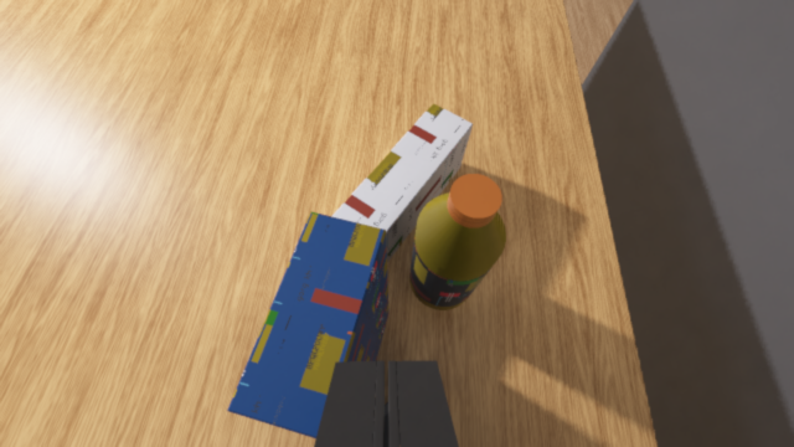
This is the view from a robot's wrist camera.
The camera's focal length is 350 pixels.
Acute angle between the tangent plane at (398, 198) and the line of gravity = 90 degrees
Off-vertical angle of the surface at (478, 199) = 90 degrees
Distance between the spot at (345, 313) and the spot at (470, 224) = 3.7 inches
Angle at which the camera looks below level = 64 degrees
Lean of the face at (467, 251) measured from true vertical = 30 degrees
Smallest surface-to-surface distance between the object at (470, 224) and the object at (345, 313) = 1.2 inches
